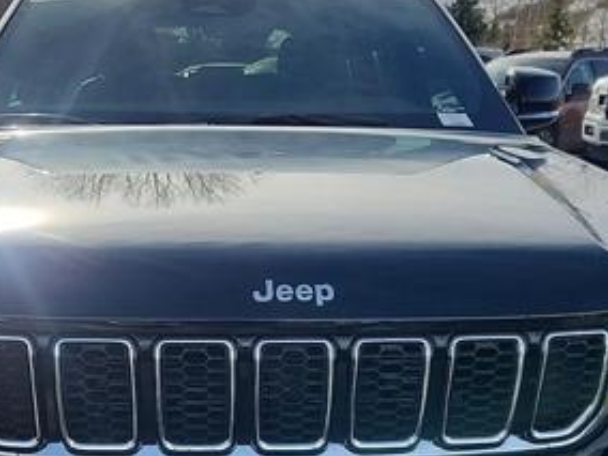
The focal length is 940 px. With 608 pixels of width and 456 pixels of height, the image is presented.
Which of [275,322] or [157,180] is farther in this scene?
[157,180]

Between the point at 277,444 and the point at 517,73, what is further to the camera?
the point at 517,73

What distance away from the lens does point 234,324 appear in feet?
5.04

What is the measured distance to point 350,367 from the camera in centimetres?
158

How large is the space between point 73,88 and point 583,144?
11571mm

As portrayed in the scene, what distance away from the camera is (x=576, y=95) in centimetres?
1353

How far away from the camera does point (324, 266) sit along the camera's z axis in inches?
63.9

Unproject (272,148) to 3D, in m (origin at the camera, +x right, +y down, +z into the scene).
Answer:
(-0.08, -0.20, 2.40)

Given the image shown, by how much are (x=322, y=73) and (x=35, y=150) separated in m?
1.06

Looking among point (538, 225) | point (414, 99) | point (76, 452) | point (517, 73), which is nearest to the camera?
point (76, 452)

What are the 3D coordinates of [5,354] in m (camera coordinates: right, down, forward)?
(-0.50, 0.21, 1.54)

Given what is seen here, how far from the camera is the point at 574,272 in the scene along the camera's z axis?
171cm

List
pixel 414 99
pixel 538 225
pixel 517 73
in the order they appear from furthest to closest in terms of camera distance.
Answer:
1. pixel 517 73
2. pixel 414 99
3. pixel 538 225

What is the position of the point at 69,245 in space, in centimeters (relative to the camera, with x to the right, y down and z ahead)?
(-41, 3, 163)

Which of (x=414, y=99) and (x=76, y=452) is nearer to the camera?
(x=76, y=452)

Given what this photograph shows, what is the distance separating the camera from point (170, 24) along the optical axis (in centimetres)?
315

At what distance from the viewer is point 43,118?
2759 mm

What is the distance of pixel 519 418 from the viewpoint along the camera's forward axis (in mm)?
1648

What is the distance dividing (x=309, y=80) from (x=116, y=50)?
0.63 meters

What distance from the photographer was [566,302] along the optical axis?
1658mm

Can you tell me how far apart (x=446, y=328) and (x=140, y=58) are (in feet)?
5.83

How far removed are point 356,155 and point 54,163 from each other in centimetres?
74

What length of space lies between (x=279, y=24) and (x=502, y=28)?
47.2 m
